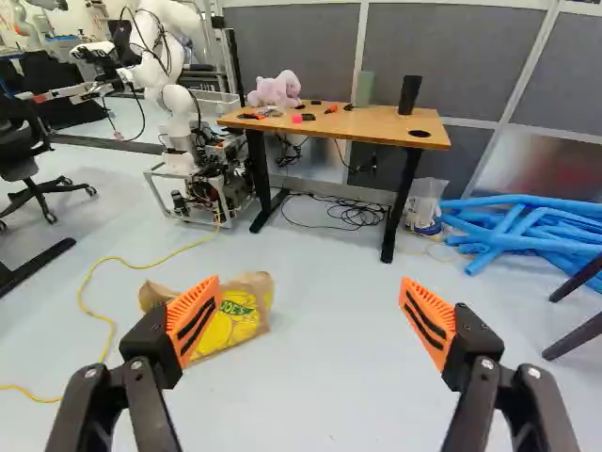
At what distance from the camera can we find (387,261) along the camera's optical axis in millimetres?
1292

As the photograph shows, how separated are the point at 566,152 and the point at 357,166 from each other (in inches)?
44.76

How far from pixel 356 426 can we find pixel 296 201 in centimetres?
140.9

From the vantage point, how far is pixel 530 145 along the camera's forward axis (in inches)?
47.34

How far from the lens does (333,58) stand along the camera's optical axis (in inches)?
49.44

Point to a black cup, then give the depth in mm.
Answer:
[410, 94], 1097 mm

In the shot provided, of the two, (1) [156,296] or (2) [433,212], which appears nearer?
(1) [156,296]

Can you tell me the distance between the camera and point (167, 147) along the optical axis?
48.14 inches

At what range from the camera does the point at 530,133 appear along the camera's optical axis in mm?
1165

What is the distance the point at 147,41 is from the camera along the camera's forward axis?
34.03 inches

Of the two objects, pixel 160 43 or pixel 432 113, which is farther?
pixel 432 113

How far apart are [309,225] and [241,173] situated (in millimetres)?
576

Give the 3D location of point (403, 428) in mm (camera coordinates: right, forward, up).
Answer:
(320, 754, -657)

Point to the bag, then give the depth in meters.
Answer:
(240,314), 0.895 meters

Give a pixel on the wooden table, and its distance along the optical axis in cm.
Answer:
[376, 128], 99.0 cm

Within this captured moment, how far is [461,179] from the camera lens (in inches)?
55.67

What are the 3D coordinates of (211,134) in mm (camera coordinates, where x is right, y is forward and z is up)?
(-598, 1357, 615)

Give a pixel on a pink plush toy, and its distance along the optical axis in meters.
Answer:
(274,90), 1.166 meters

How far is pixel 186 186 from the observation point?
5.043 feet

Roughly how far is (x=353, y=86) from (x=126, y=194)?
1.952m
